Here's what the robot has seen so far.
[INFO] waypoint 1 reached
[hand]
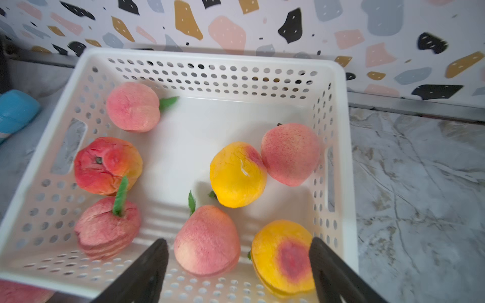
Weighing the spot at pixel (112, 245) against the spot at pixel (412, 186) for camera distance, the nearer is the spot at pixel (112, 245).
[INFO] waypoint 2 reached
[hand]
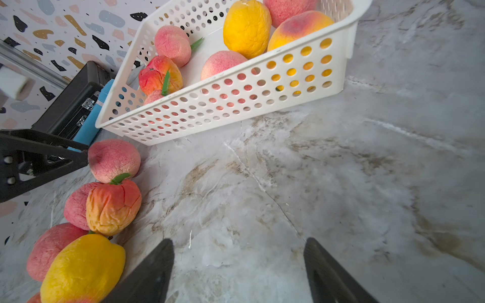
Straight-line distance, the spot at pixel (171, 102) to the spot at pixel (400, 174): 229 millimetres.
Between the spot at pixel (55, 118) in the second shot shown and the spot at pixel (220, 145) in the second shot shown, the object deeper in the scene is the spot at pixel (55, 118) in the second shot shown.
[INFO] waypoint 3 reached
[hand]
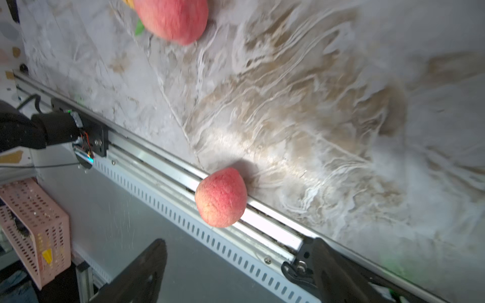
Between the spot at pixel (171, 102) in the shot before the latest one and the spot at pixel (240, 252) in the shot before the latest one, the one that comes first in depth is the spot at pixel (240, 252) in the shot before the latest one.
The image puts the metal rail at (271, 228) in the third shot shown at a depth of 248 millimetres.
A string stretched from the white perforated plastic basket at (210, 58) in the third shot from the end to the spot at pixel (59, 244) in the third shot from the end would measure 284 millimetres.
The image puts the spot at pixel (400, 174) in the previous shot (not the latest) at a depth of 136 millimetres.
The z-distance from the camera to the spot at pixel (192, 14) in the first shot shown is 235 millimetres.
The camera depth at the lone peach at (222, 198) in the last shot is 198 millimetres.
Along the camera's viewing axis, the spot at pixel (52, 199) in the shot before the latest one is 418 millimetres out.
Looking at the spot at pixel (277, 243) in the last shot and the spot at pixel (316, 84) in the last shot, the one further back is the spot at pixel (277, 243) in the last shot.
